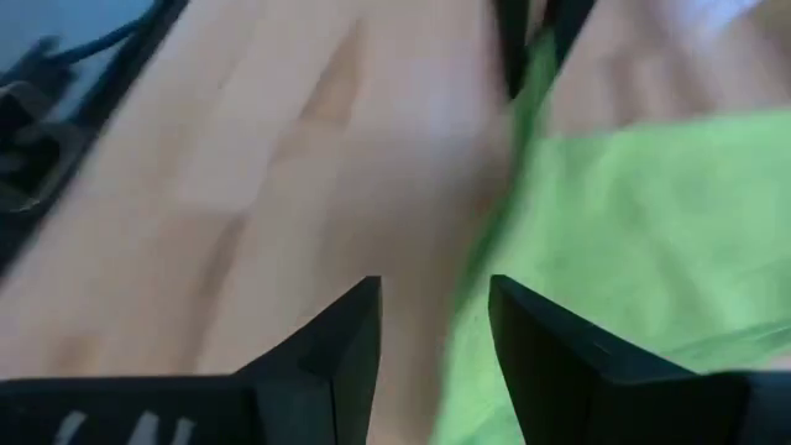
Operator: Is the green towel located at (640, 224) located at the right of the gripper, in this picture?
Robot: yes
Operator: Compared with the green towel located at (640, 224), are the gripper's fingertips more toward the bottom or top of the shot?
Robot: bottom
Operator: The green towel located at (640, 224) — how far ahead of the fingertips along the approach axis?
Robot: about 13.1 centimetres
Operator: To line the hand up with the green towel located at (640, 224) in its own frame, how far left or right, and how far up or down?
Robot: 13.6 centimetres right / 2.9 centimetres down
